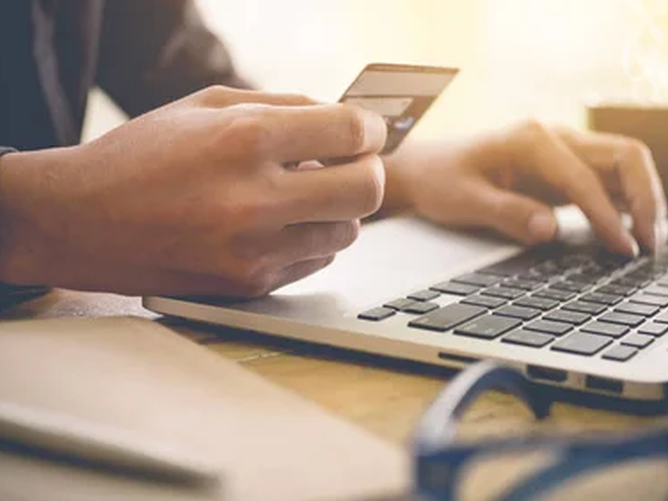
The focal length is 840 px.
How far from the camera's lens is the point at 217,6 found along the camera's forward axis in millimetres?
2101

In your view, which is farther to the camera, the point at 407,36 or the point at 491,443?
the point at 407,36

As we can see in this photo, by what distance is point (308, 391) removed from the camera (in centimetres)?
43

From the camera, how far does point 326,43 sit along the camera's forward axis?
7.53ft

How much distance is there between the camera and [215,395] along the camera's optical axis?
1.17ft

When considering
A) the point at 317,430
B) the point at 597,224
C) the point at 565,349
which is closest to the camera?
the point at 317,430

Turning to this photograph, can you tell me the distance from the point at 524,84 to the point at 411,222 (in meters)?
1.69

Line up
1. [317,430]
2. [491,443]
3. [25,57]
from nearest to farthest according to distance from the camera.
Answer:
[491,443]
[317,430]
[25,57]

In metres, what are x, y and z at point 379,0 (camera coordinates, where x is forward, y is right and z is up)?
(2.34, 0.13, 0.70)

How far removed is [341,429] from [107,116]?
1.80 m

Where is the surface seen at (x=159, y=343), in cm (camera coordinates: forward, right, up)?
(43, -9, -5)

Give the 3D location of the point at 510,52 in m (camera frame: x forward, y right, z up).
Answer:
(2.40, 0.51, 0.57)

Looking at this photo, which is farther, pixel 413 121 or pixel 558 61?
pixel 558 61

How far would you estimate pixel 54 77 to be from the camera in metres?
1.01

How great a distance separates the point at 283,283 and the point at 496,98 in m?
1.98

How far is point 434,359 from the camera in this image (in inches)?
17.6

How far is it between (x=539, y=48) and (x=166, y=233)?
6.92ft

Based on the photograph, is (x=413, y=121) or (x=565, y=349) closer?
(x=565, y=349)

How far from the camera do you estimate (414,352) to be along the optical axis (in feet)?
1.49

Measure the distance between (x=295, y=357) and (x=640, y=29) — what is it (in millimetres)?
858

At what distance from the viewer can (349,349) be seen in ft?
1.58

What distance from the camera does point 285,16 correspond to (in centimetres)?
222

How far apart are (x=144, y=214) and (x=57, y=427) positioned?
0.22 metres
